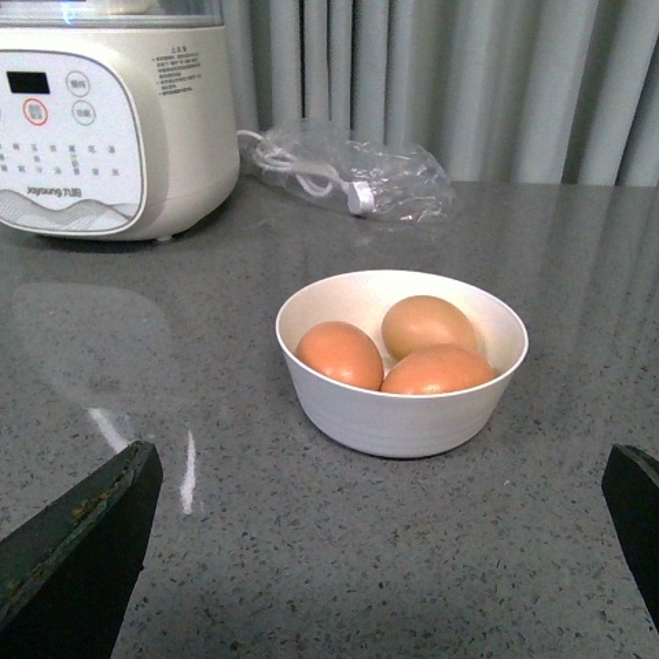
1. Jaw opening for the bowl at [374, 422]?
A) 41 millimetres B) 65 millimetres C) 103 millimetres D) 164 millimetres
C
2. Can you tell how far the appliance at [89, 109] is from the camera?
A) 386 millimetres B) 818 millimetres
A
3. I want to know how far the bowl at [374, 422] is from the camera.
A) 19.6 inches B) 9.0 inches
B
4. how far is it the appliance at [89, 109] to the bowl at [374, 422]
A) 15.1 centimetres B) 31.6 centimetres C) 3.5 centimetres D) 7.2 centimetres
B
